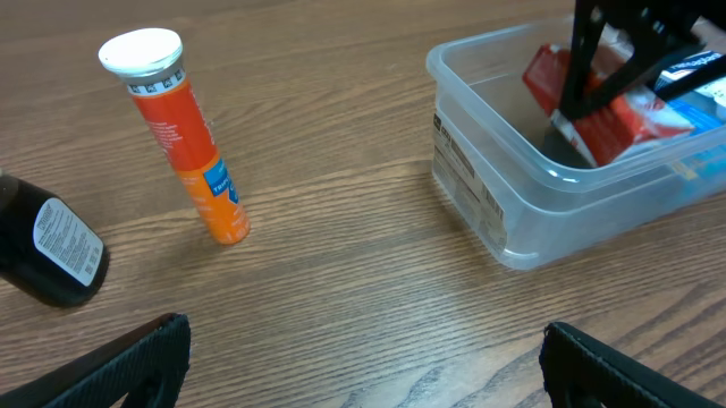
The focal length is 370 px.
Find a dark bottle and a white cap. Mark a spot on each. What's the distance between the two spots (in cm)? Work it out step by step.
Dark bottle: at (53, 254), depth ≈ 20.4 cm
White cap: at (142, 51), depth ≈ 16.0 cm
Gap in the image plane ≈ 12.2 cm
Depth gap = 20.4 - 16.0 = 4.4 cm
Total distance = sqrt(gap in the image plane^2 + depth gap^2) = sqrt(12.2^2 + 4.4^2) = 13.0 cm
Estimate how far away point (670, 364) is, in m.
0.201
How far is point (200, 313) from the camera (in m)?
0.227
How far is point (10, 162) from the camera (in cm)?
32.2
